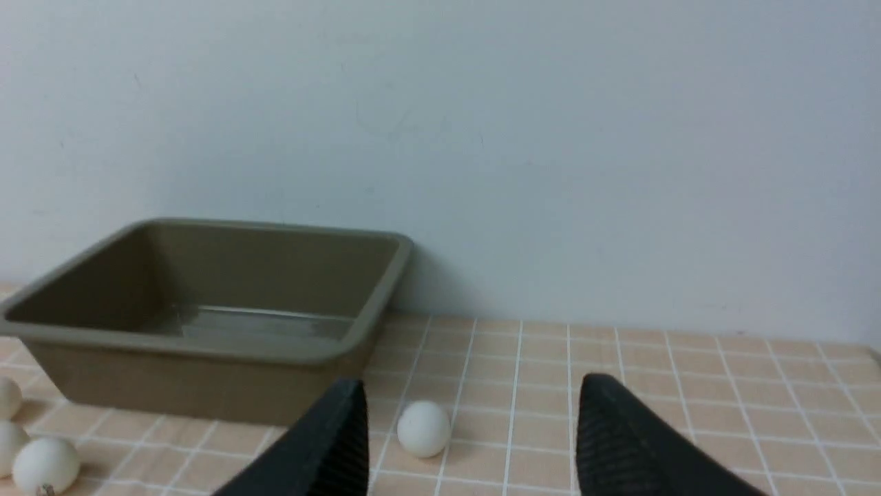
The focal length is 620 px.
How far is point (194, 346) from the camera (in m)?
0.449
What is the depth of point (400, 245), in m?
0.605
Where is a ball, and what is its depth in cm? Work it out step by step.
Position in the image: (423, 422)
Edges: (424, 401), (424, 457)
Span in pixels = 457 - 401 = 56 px
Real span ≈ 4.1 cm
Distance from the camera = focal length × real span / span in pixels = 620 × 4.1 / 56 = 45.4 cm
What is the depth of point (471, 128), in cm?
58.0
